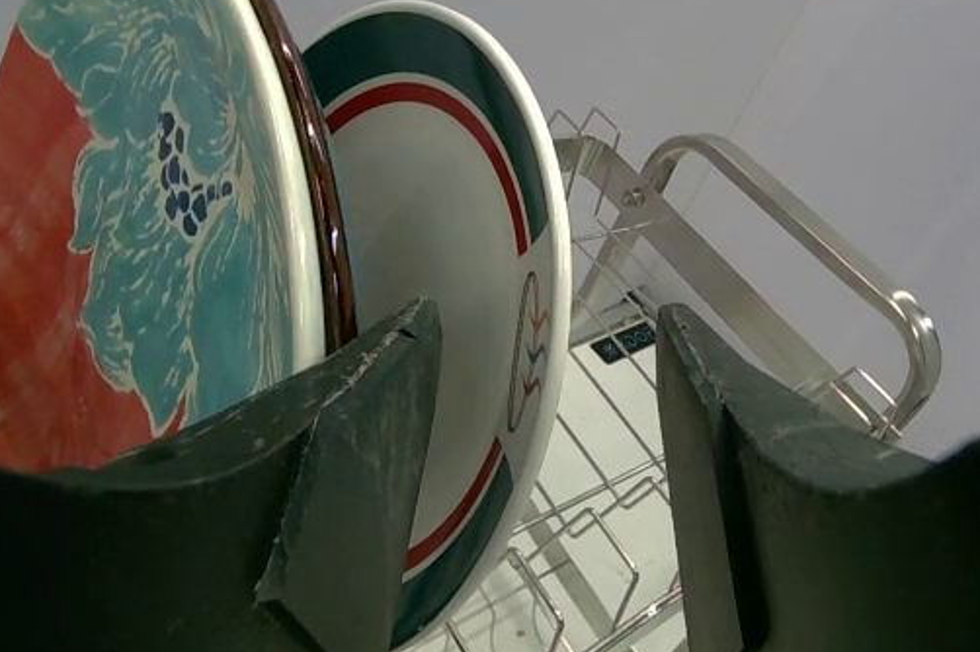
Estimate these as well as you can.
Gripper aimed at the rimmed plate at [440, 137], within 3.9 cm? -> Yep
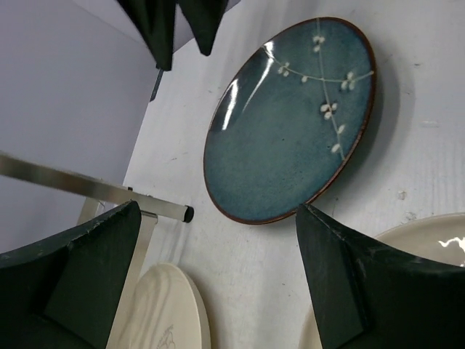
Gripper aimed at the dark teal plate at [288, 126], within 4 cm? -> Nope
